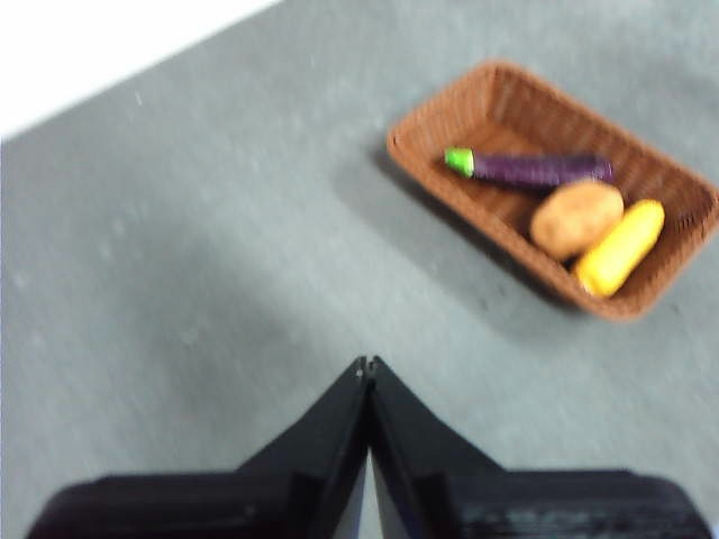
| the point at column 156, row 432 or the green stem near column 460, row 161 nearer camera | point at column 156, row 432 |
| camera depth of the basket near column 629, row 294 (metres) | 0.456 |
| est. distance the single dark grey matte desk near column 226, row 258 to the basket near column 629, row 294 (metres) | 0.387 |
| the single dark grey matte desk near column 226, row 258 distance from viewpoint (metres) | 0.528 |
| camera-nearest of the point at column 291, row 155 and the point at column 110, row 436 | point at column 110, row 436 |
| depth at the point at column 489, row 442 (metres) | 0.432 |
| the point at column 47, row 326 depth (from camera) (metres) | 0.490 |
